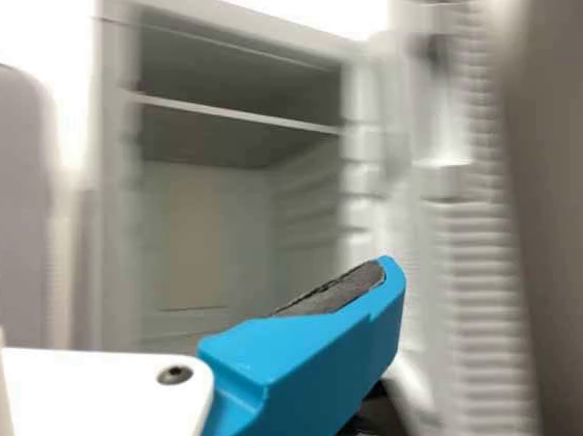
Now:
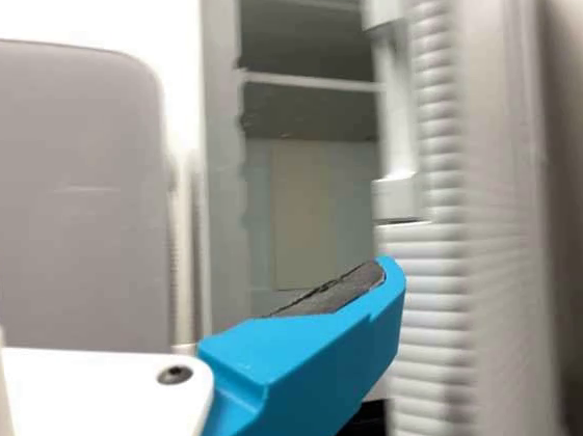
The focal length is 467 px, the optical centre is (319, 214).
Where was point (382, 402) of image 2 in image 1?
hidden
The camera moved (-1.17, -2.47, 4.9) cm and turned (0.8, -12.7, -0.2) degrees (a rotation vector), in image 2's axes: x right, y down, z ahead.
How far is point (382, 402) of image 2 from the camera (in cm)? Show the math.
In image 1: hidden, so can't triangulate
Estimated depth: about 43.6 cm
